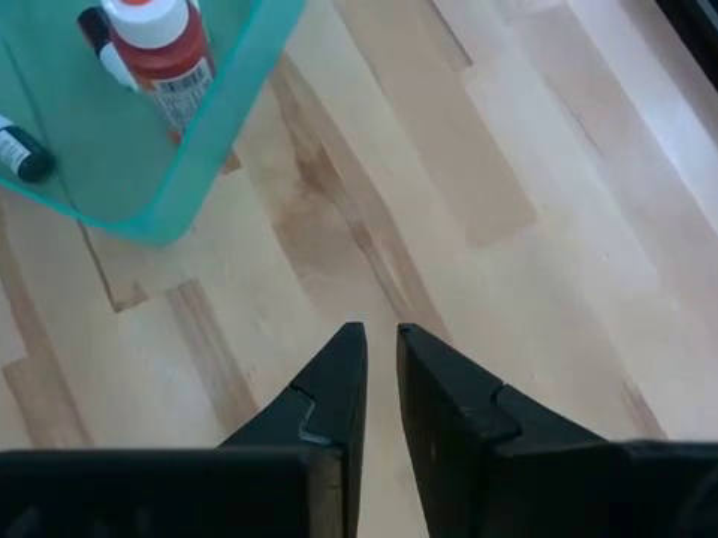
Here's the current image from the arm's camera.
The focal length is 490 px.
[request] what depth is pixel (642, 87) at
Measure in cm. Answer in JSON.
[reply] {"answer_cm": 29}
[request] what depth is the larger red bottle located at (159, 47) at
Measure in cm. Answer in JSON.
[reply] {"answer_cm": 17}
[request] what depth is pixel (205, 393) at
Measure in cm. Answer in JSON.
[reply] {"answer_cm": 23}
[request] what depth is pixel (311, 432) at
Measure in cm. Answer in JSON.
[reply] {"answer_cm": 6}
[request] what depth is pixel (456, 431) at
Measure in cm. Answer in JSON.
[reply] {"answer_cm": 7}
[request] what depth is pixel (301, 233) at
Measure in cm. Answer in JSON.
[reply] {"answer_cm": 25}
